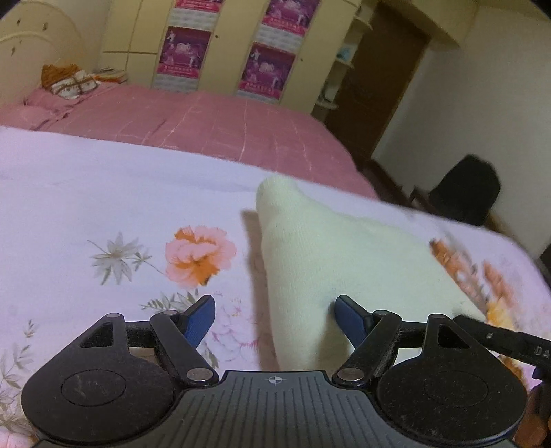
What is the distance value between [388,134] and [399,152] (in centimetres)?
31.8

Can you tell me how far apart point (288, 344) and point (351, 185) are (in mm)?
1037

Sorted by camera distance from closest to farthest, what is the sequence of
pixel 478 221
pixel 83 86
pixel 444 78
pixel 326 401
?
1. pixel 326 401
2. pixel 83 86
3. pixel 478 221
4. pixel 444 78

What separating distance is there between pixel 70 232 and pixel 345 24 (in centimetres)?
250.9

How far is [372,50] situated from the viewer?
212.9 centimetres

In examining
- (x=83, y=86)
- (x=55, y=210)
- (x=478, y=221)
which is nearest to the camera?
(x=55, y=210)

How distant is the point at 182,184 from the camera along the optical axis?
0.225 m

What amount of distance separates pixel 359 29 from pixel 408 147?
4.923ft

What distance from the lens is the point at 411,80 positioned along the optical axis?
7.938ft

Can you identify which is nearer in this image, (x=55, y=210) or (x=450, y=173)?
(x=55, y=210)

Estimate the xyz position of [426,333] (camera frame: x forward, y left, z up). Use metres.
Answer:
(0.076, -0.054, -0.033)

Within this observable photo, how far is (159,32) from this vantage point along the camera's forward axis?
1434mm

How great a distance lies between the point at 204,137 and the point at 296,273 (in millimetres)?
919

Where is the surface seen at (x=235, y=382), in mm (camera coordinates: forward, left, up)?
(60, 11, -38)

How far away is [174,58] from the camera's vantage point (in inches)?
64.55

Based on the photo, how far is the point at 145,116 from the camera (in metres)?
1.006

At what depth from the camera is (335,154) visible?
1299 millimetres

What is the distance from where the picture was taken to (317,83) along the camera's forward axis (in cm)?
203.1

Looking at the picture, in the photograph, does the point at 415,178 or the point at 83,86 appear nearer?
the point at 83,86

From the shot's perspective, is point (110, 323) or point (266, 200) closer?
point (110, 323)

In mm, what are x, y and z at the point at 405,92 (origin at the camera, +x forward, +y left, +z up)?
(2542, -1633, 1848)

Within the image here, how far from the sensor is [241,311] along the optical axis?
0.522ft

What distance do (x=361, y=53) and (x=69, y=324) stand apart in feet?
10.193
